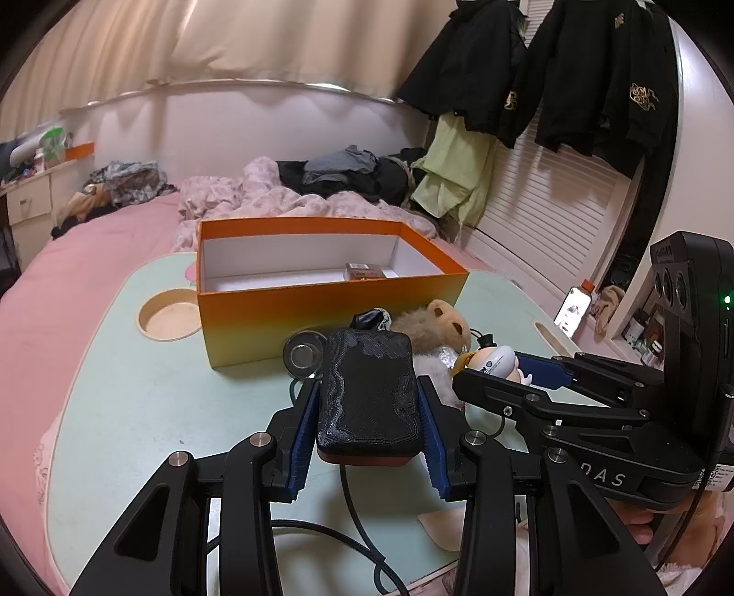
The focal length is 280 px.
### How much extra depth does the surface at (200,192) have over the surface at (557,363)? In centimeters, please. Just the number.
71.3

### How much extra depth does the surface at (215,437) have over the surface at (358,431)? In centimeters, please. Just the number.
5.4

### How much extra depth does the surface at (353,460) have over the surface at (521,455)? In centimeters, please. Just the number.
2.4

